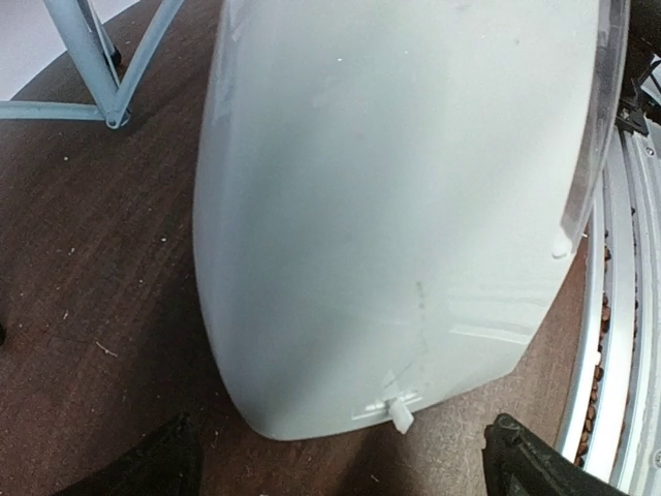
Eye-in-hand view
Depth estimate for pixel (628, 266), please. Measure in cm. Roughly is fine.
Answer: 18
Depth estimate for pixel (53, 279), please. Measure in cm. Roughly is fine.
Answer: 18
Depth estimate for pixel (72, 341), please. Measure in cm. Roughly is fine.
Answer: 16
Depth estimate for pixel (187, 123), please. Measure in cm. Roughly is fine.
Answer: 25
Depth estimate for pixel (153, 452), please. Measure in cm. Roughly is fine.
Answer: 7
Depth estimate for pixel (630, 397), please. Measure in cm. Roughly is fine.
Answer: 14
